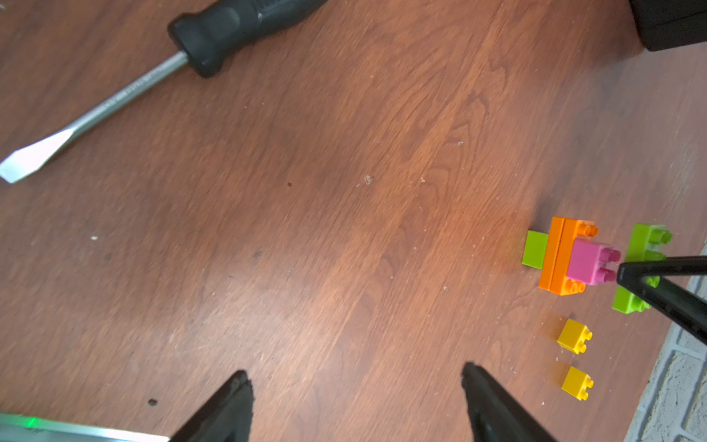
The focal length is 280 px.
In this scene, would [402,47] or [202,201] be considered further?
[402,47]

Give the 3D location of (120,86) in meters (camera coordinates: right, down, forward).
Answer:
(-0.097, -0.053, 0.119)

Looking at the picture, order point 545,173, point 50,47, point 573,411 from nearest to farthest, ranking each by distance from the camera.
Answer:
1. point 50,47
2. point 545,173
3. point 573,411

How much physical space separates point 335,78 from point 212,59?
2.58 inches

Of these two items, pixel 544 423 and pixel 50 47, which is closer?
pixel 50 47

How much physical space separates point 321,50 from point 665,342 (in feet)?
2.915

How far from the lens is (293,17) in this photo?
4.94 inches

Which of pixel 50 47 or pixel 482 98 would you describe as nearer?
pixel 50 47

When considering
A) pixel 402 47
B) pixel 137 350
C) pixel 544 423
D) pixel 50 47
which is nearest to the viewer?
pixel 50 47

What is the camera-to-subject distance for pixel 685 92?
15.36 inches

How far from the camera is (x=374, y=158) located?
17.8cm

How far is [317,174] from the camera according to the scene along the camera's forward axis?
0.533ft

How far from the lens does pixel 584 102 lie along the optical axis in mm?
272

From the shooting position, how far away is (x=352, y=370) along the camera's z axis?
198 millimetres

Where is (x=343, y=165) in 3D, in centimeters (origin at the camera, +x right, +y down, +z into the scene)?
(-0.6, -3.1, 16.9)

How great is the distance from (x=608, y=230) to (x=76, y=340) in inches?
19.27

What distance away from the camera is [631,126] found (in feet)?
1.071

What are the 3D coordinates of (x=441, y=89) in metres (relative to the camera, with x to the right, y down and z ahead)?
(0.062, -0.086, 0.192)

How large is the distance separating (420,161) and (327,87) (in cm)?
7.9

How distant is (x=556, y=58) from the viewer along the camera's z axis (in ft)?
0.796

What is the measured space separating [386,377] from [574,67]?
315 mm

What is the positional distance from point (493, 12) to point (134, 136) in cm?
24.2

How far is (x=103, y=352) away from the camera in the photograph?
0.431 ft
